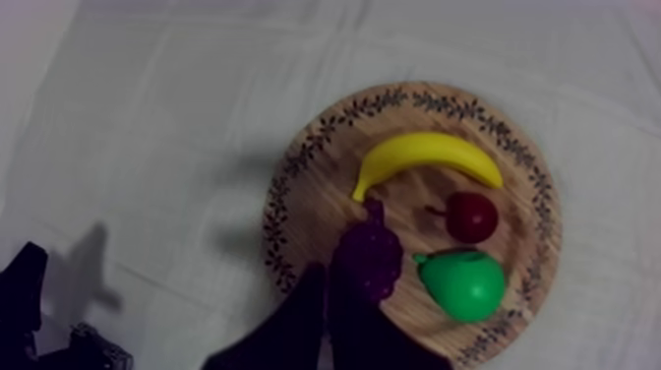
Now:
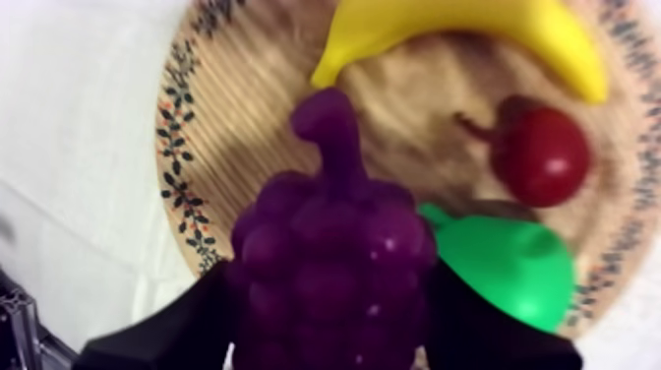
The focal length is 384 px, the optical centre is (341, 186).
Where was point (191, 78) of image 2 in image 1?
[285, 197]
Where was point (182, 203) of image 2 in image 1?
[279, 267]
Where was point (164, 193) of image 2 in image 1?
[267, 262]
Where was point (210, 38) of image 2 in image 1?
[295, 176]
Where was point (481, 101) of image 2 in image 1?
[438, 198]
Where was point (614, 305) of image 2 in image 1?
[544, 299]
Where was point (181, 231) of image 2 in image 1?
[277, 285]
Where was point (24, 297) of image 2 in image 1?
[123, 352]
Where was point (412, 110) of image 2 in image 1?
[403, 208]
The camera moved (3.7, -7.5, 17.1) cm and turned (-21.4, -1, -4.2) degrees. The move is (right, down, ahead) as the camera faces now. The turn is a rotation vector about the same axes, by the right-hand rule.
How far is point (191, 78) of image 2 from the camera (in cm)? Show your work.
Match in image 1: (285, 197)
Lens distortion: too large to triangulate
Depth ≈ 19.2 cm
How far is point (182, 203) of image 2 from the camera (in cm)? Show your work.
Match in image 1: (279, 267)
Lens distortion: too large to triangulate
Depth ≈ 21.0 cm
